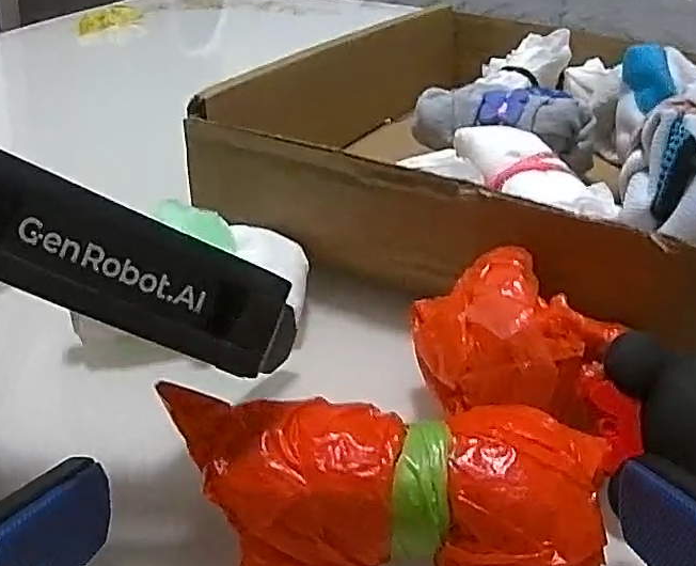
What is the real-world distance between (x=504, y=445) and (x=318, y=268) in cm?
12.6

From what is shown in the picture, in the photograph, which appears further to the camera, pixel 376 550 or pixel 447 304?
pixel 447 304

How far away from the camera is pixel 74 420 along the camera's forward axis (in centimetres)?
19.5

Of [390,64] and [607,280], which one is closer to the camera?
[607,280]

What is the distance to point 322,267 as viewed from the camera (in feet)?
0.82

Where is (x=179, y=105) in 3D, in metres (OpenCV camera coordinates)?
(-0.091, -0.096, 0.414)

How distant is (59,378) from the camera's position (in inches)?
8.27

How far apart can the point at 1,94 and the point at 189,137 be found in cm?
26.4

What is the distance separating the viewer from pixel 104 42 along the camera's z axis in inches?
21.86

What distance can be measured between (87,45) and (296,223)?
0.38m

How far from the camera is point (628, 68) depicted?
0.27 m

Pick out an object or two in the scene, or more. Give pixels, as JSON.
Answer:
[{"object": "green band", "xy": [399, 496]}]

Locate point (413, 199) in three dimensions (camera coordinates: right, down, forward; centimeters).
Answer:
(1.8, -2.3, 21.5)

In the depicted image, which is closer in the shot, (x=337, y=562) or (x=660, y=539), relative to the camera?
(x=660, y=539)

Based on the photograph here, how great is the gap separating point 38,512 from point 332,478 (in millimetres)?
50

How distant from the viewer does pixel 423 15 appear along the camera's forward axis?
1.245 feet

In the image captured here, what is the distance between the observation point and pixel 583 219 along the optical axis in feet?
0.62

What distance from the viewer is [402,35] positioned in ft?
1.21
